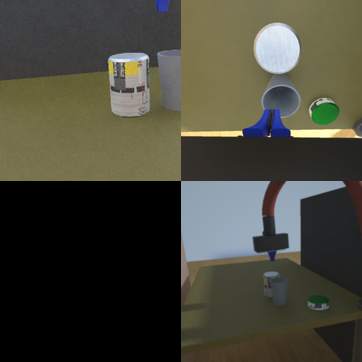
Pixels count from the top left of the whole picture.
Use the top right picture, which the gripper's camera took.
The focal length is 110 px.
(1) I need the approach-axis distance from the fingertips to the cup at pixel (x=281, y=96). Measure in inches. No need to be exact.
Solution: approx. 6 inches
